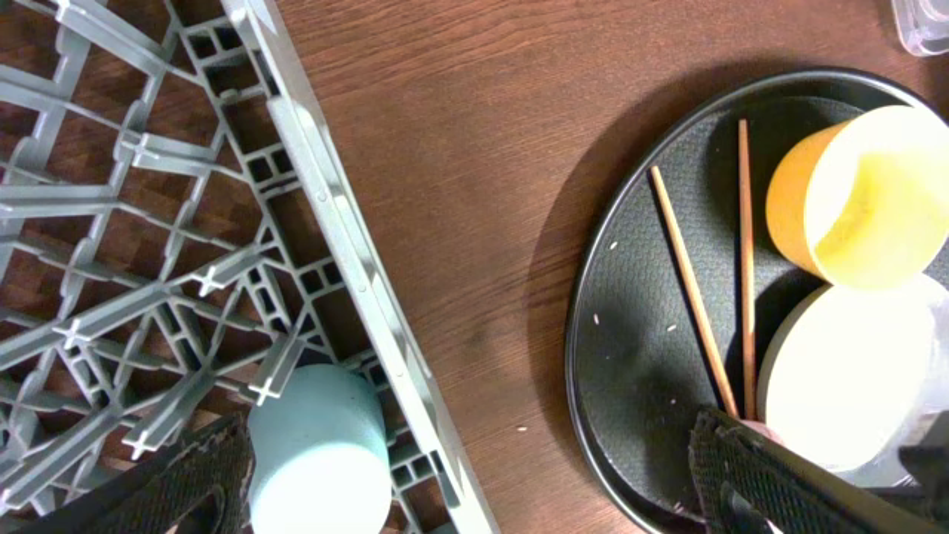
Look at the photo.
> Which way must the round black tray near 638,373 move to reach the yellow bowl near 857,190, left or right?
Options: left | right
right
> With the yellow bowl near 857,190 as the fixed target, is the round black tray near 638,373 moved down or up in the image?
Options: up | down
up
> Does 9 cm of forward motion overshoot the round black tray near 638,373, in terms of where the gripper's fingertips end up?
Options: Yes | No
No
